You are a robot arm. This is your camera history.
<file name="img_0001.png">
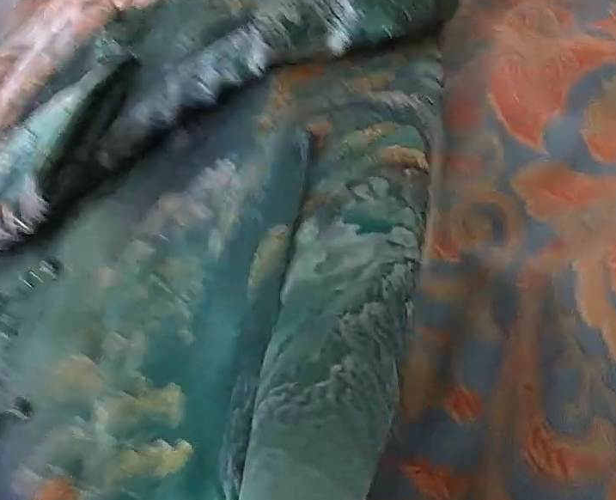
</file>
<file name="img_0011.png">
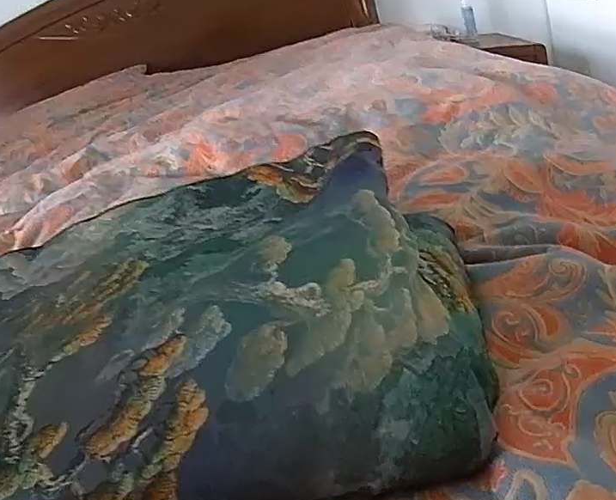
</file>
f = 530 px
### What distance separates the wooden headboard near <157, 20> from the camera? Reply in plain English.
It's roughly 169.6 centimeters from the lens.

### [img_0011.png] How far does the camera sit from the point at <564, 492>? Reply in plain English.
14.8 centimeters, roughly.

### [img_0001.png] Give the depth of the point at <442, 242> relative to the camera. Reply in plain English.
It's roughly 18.9 centimeters from the lens.

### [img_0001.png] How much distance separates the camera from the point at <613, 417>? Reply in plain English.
It's about 12.8 centimeters away.

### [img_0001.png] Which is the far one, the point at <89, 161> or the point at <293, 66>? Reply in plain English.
Probably the point at <89, 161>.

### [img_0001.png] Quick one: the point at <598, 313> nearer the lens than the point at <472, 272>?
Yes

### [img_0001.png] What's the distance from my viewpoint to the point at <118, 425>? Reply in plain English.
Depth: 17.8 centimeters.

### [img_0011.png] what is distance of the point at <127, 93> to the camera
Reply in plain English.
Looks like 151.9 centimeters.

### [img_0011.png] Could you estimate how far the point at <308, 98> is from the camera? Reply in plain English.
Close to 82.0 centimeters.

